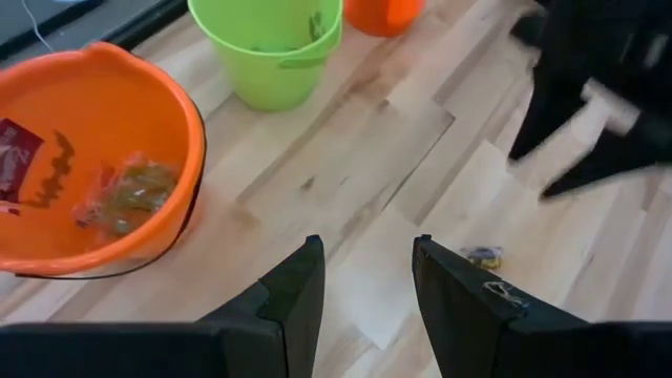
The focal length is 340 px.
Estimate the real-world distance between pixel (370, 309) and pixel (363, 181). Use m. Reply in plain English. Answer: Roughly 0.142 meters.
Between pixel (180, 299) and pixel (436, 133), which is at greater depth? Reply in plain English. Answer: Probably pixel (436, 133).
From the viewpoint of this shot, is pixel (437, 92) under 0.2 meters away? Answer: no
Of pixel (450, 97) and pixel (370, 309), which has the smaller depth? Reply in plain English. Answer: Pixel (370, 309).
What is the direct line distance between pixel (180, 299) and pixel (326, 327) in m? Reply in plain English. Answer: My estimate is 0.146 meters.
What's the z-distance of pixel (326, 327) from the camera in m? Reply in plain English. Answer: Looks like 0.339 meters.
Let me check the distance from pixel (437, 92) to pixel (436, 133). Use m. Reply in plain English. Answer: Roughly 0.063 meters.
From this vantage point, how far off is pixel (363, 181) in m? Reply in plain English. Answer: Roughly 0.397 meters.
